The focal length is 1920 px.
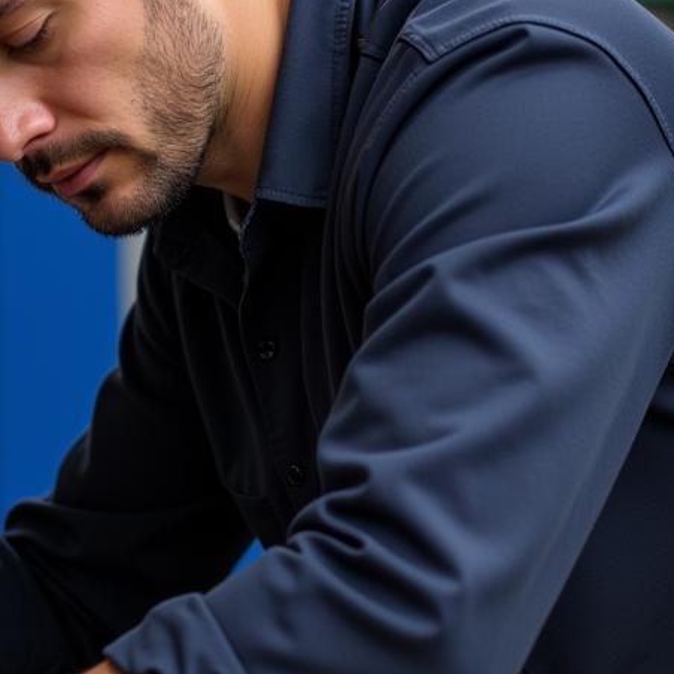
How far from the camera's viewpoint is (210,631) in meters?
0.85

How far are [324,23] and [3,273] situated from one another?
6.40 feet

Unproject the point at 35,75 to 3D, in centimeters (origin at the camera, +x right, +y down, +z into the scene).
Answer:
(-17, -15, 108)

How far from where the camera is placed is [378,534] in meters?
0.85

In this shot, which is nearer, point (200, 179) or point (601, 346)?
point (601, 346)

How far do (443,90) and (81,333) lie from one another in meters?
2.12

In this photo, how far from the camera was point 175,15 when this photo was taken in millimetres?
1107

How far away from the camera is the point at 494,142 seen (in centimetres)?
95

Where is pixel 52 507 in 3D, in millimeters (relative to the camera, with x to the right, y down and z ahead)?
(-213, 129, 1429)

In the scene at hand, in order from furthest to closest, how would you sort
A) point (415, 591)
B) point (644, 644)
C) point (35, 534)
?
point (35, 534) > point (644, 644) > point (415, 591)

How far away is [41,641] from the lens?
1392 millimetres

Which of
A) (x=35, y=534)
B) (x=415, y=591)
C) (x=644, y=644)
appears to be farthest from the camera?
(x=35, y=534)

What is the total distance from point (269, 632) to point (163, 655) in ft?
0.17

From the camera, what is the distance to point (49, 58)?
1.07 metres

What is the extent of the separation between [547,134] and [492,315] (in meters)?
0.12

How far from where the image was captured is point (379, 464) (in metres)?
0.86

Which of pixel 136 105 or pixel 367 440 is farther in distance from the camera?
pixel 136 105

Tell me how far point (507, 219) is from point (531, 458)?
12 centimetres

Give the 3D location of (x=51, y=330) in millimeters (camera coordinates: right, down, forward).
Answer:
(-460, -11, 3062)

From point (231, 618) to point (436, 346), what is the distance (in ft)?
0.51

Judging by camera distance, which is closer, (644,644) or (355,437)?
(355,437)

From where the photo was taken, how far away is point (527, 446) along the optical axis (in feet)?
2.87

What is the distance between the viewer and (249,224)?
1.15m
